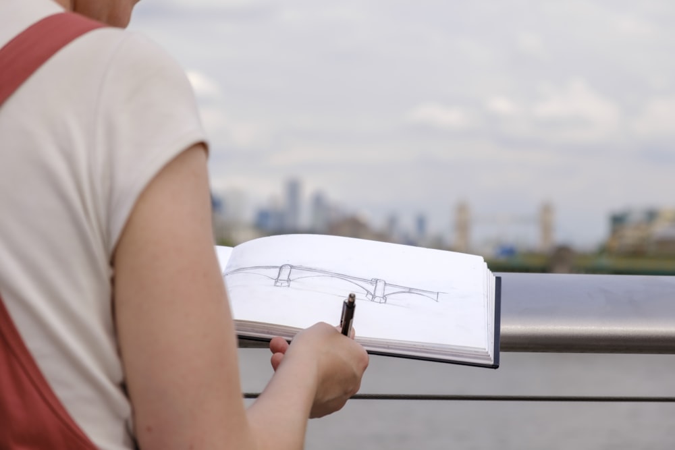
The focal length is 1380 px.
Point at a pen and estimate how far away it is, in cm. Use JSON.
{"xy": [347, 314], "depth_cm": 125.4}
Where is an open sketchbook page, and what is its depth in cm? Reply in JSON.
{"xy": [375, 285], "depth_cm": 146.2}
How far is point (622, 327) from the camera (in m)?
1.652
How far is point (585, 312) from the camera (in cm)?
165.8
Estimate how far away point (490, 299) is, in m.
1.484
